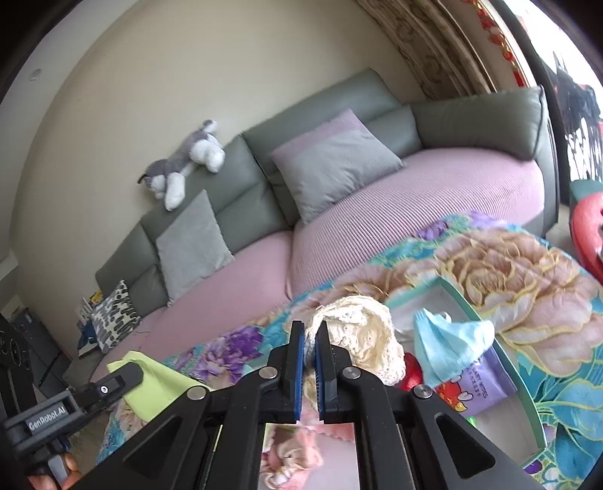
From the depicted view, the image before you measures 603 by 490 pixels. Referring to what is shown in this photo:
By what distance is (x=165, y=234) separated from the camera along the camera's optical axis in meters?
1.016

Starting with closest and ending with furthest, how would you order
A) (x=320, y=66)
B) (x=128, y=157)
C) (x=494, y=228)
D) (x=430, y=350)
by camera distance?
(x=430, y=350)
(x=494, y=228)
(x=320, y=66)
(x=128, y=157)

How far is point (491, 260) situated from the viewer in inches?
9.19

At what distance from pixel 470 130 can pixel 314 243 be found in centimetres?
68.2

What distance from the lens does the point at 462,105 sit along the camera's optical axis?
56.7 centimetres

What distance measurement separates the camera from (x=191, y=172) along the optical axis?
1.053 m

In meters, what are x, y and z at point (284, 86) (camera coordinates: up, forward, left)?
(1.030, 1.028, 0.120)

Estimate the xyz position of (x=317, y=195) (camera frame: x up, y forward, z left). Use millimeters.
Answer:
(237, 750, -41)

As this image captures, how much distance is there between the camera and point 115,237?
1326 millimetres

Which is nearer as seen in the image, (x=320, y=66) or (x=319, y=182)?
(x=319, y=182)

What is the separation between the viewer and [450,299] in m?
0.234

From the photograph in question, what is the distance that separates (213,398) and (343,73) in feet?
5.004

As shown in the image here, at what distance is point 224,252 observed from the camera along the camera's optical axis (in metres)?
0.909

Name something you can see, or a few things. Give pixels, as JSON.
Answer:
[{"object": "teal-rimmed box", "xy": [518, 384]}]

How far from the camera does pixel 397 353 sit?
127 millimetres

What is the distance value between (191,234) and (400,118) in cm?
108.3

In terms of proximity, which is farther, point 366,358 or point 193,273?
point 193,273

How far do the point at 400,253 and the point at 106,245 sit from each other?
200.6cm
